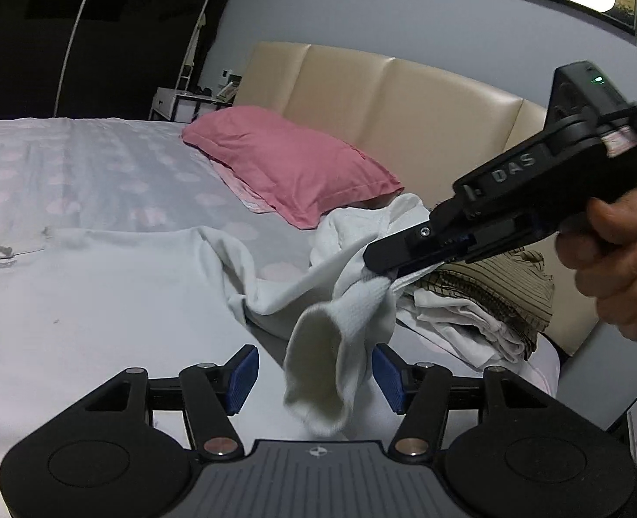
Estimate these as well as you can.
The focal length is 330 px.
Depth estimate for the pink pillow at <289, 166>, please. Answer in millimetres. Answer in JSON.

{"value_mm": 786}

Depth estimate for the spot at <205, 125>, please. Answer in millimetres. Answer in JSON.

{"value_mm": 989}

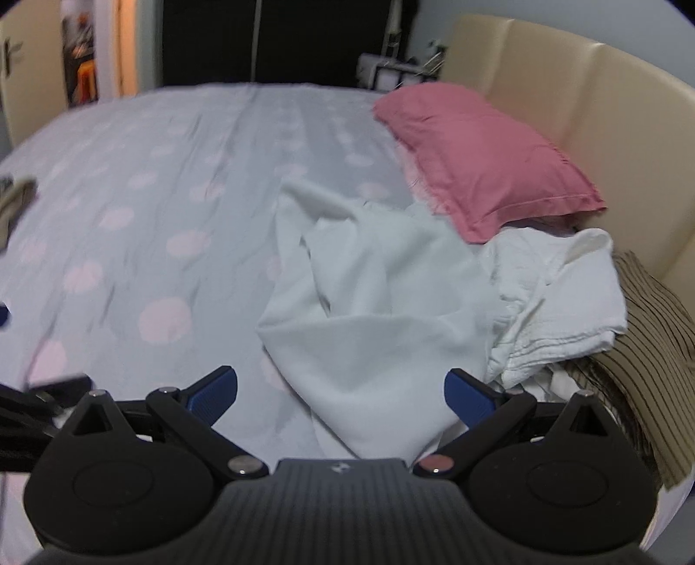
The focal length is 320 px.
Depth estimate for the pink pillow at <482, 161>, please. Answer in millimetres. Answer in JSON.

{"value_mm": 583}

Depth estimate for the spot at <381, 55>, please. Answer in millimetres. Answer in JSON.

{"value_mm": 1773}

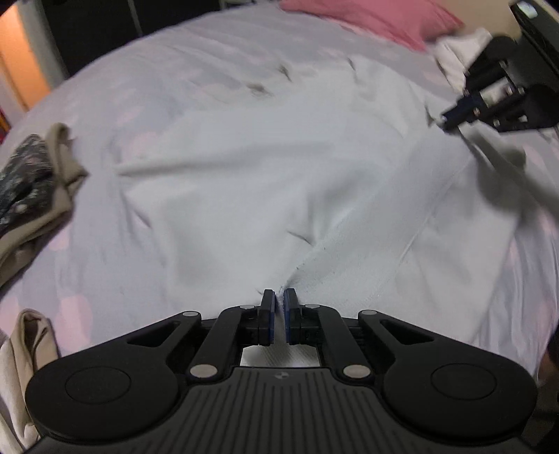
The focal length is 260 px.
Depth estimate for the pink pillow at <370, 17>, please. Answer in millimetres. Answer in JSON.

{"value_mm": 619}

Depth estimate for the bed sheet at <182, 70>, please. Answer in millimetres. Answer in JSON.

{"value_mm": 524}

